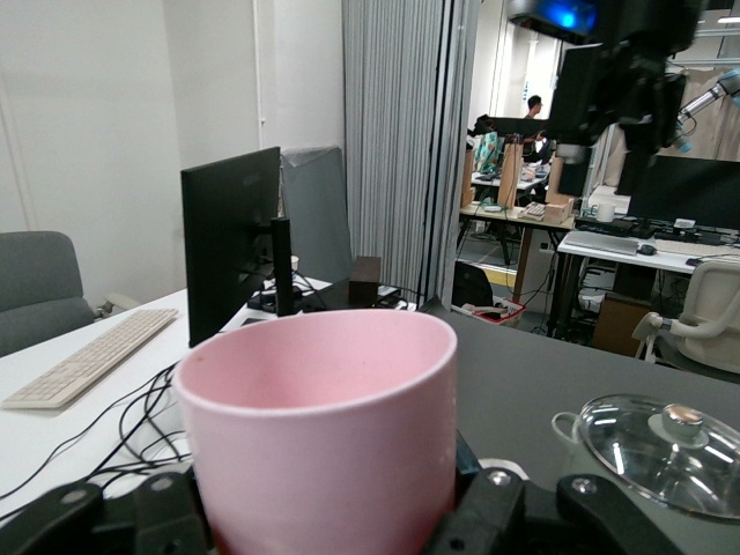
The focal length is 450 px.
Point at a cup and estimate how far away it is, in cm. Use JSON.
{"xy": [318, 416], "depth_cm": 8.4}
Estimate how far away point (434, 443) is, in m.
0.10
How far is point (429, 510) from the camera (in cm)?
10.1
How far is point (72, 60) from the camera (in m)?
1.97
